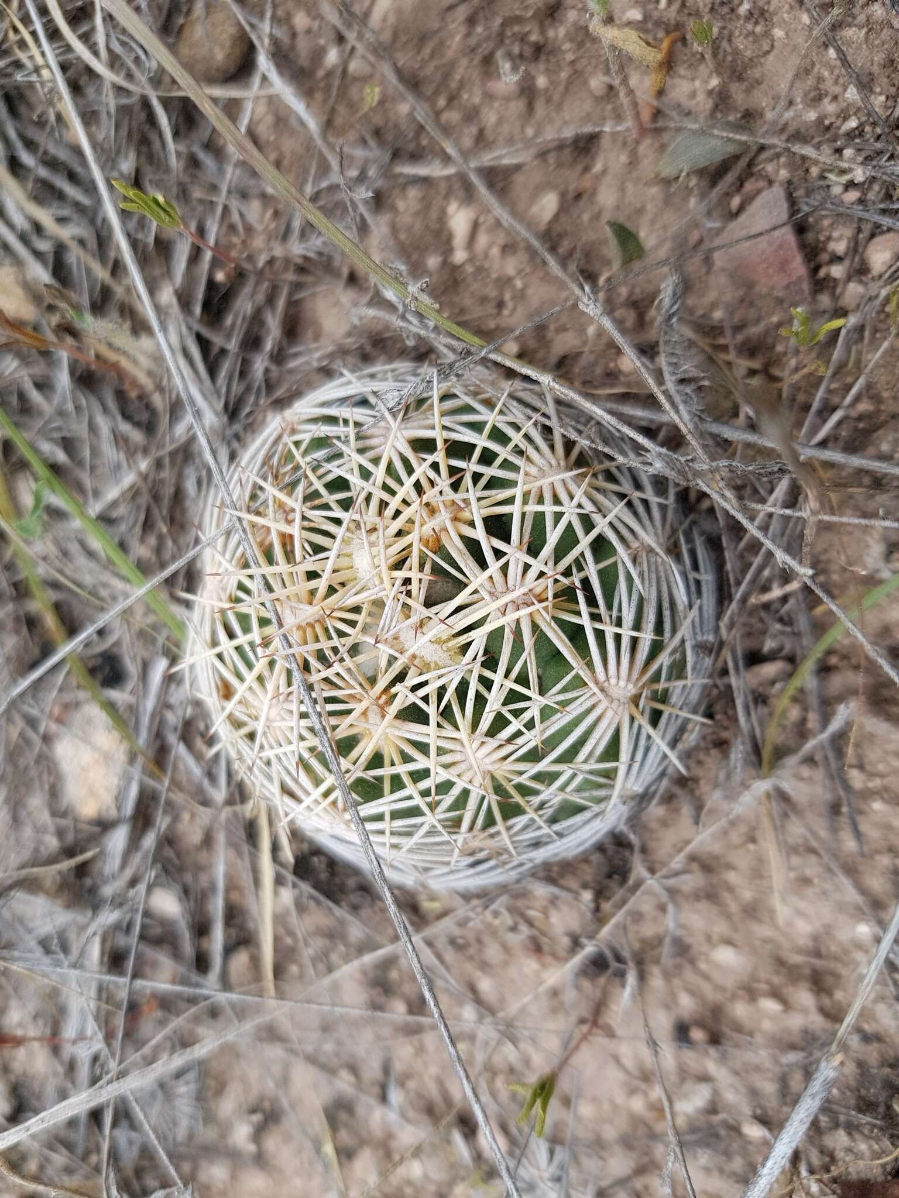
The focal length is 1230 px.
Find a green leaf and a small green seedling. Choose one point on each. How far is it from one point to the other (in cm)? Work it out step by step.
Green leaf: at (696, 152), depth ≈ 17.4 cm
Small green seedling: at (150, 205), depth ≈ 16.0 cm
Difference across the image ≈ 7.5 cm
Depth difference = 17.4 − 16.0 = 1.4 cm
Straight-line distance = √(difference across the image² + depth difference²) = √(7.5² + 1.4²) = 7.6 cm
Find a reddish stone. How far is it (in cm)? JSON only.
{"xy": [764, 257], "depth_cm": 17.6}
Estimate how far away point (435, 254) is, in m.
0.20
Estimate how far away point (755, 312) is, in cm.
17.8
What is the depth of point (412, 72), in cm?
19.1
